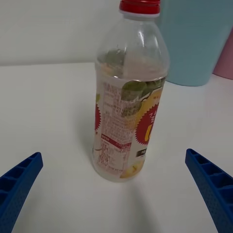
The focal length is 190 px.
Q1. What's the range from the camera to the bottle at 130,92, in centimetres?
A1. 15.8 centimetres

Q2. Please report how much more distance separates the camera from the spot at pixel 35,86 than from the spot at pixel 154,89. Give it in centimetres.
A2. 23.3 centimetres

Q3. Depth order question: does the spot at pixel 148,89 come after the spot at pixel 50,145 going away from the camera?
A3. No

